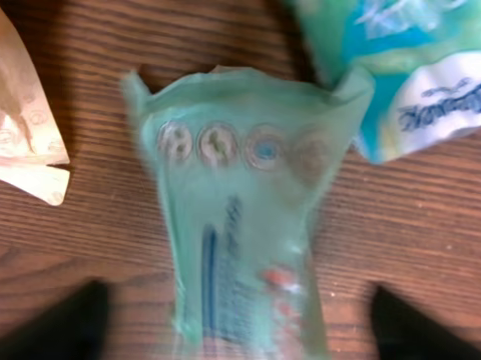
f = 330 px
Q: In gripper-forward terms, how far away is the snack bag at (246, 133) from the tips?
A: 3.0 cm
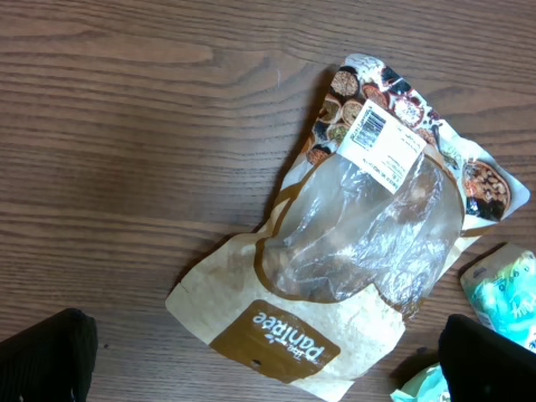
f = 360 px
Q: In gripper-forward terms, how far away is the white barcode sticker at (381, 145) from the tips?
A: 14.3 cm
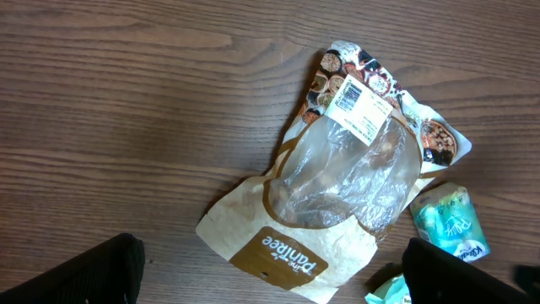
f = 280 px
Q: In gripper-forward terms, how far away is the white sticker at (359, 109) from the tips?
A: 13.9 cm
